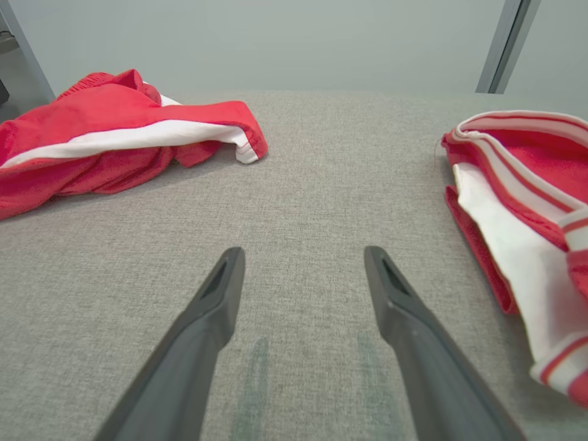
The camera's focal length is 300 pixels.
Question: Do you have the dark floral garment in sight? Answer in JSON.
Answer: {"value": false}

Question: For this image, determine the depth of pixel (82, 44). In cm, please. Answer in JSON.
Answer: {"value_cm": 64.9}

